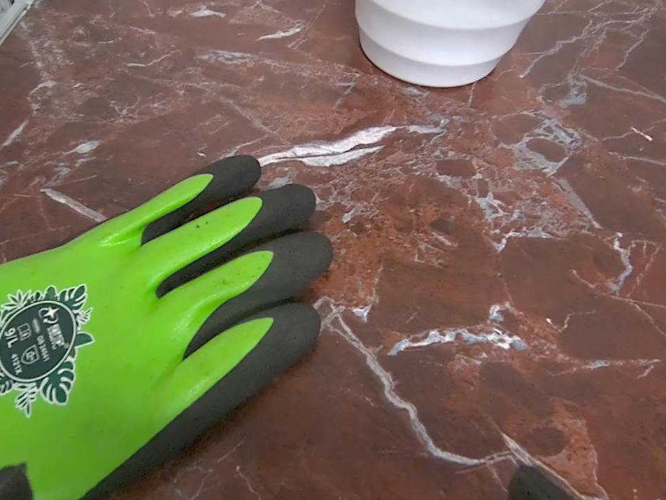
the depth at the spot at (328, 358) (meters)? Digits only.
0.189

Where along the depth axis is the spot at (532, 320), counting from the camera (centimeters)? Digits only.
21.0

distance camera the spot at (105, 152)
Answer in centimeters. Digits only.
23.7

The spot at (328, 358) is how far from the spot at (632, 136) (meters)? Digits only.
0.218

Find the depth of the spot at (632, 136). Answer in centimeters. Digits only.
28.5

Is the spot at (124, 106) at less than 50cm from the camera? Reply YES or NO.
YES

